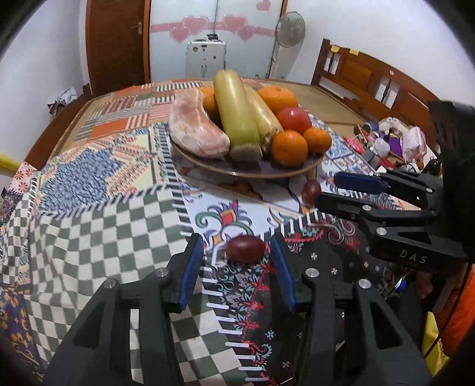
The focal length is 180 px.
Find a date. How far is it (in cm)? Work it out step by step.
Pixel: (245, 249)
Edge pixels: (246, 234), (246, 264)
Size in pixels = 264 − 234 = 30 px
True size ≈ 2.1 cm
Depth = focal length × true size / size in pixels = 180 × 2.1 / 30 = 12.6 cm
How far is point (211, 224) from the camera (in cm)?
14.7
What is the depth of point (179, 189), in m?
0.170
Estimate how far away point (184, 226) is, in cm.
14.4
